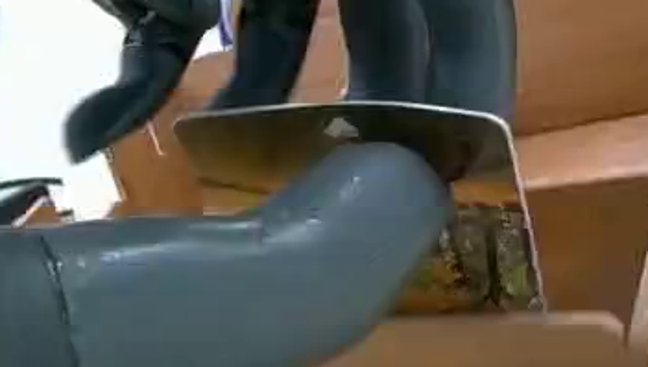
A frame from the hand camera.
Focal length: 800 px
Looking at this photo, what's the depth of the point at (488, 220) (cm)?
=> 12.1
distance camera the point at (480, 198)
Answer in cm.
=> 12.1
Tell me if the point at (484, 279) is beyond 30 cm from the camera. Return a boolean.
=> false
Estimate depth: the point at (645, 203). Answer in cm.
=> 14.2
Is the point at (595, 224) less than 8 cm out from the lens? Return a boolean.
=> false
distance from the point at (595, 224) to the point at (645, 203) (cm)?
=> 1.1
